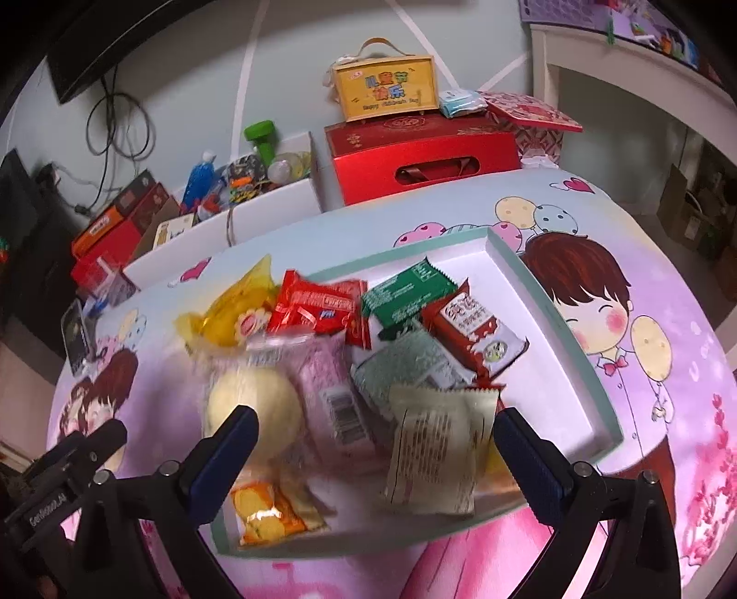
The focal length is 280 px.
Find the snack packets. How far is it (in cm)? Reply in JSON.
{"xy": [369, 367], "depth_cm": 19.4}
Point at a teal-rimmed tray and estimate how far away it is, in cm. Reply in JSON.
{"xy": [594, 405], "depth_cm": 15.4}
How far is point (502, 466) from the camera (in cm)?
13.8
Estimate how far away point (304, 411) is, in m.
0.169
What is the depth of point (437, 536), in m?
0.129
